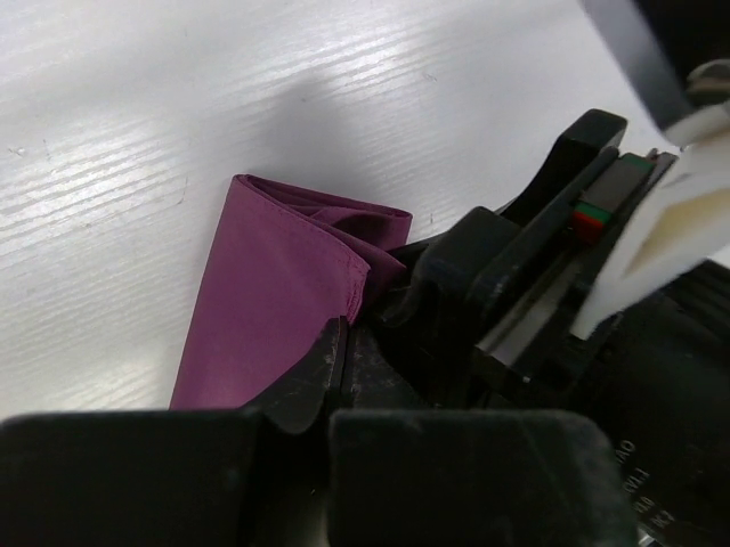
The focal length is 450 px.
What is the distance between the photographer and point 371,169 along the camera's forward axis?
21.0 cm

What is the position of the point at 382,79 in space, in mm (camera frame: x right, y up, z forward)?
(7, 91, 201)

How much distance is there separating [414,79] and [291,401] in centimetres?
17.3

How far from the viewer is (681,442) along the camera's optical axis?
0.297ft

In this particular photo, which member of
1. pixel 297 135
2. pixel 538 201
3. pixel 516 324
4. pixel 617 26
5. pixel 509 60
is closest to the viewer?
pixel 617 26

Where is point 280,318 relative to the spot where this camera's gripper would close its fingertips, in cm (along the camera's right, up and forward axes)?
(-2.6, 0.2, 1.1)

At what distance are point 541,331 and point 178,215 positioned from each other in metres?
0.16

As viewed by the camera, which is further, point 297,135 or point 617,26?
point 297,135

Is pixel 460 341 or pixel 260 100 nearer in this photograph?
pixel 460 341

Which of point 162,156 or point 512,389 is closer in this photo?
point 512,389

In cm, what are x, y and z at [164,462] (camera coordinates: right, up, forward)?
(-1.5, -1.3, 3.2)

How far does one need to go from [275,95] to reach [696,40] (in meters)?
0.16

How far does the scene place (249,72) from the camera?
0.18m

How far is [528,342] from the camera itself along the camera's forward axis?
8.2 cm

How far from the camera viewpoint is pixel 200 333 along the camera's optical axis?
181mm

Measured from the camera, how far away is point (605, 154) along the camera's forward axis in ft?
0.34

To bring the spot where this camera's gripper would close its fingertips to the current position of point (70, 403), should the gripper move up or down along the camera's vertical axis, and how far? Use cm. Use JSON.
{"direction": "down", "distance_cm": 3.8}

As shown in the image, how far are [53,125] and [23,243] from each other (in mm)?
47

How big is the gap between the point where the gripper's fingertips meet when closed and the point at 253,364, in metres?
0.04

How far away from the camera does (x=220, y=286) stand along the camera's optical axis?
175mm

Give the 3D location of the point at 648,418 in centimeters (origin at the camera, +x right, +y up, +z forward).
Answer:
(5.9, -2.9, 9.4)

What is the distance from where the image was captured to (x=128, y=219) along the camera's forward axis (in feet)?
0.59

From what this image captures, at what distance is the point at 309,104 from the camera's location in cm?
19.3

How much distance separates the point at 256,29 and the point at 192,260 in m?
0.10

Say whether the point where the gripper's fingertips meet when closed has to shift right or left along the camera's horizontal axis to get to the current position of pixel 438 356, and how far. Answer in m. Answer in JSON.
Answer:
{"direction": "right", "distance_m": 0.022}

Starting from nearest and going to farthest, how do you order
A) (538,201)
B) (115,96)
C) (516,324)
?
(516,324)
(538,201)
(115,96)
